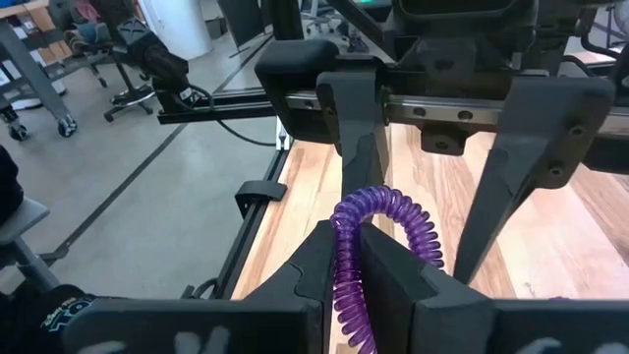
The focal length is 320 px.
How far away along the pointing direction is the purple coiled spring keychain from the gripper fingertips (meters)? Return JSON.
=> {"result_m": 0.008}
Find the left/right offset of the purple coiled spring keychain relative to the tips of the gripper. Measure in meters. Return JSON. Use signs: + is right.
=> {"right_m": 0.012}
